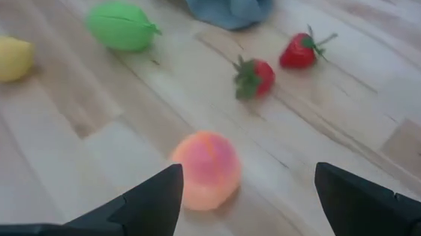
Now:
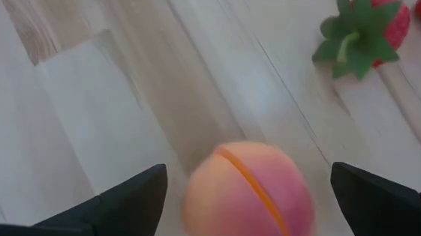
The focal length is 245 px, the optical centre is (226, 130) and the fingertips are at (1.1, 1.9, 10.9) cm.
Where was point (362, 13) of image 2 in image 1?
[246, 69]
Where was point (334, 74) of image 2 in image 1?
[247, 100]
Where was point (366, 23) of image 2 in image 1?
[249, 72]
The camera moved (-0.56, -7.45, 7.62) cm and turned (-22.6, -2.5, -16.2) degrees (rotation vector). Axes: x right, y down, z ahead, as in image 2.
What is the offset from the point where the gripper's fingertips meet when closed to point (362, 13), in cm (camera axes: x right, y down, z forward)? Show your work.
In image 1: (246, 69)
Lens distortion: small
Corrected for the turn = (246, 69) rotated by (22.6, 2.5, 16.2) degrees = (297, -39)
Shift in x = 297 - 362 = -65 px
Pixels from centre = 297 - 226 = 71 px
Depth = (focal length · move right - pixels from centre · move ahead) / shift = (245 · (-0.56) - 71 · 7.62) / (-65) = (-137.2 - 541.02) / (-65) = -678.22 / (-65) = 10.4 cm
Right of the camera ≈ 5.9 cm
Down from the camera ≈ -5.1 cm
Offset = (right, down, depth) - fingertips = (5.9, -5.1, 10.4) - (1.1, 1.9, 10.9) = (4.8, -7.0, -0.5) cm
Between the fingers? no
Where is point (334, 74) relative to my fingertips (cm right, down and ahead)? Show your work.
In image 1: (247, 100)
Lens distortion: small
Corrected for the turn = (247, 100) rotated by (22.6, 2.5, 16.2) degrees = (285, 2)
Shift in y = 2 - 74 = -72 px
Pixels from centre = 2 - 130 = -128 px
Depth = (focal length · move down - pixels from centre · move ahead) / shift = (245 · (-7.45) - (-128) · 7.62) / (-72) = (-1825.25 - (-975.36)) / (-72) = -849.89 / (-72) = 11.8 cm
Right of the camera = (x - centre x) · depth / focal length = (334 - 226) · 11.8 / 245 = 5.2 cm
Down from the camera = (y - centre y) · depth / focal length = (74 - 130) · 11.8 / 245 = -2.7 cm
Offset = (right, down, depth) - fingertips = (5.2, -2.7, 11.8) - (1.1, 1.9, 10.9) = (4.1, -4.6, 0.9) cm
Between the fingers? no
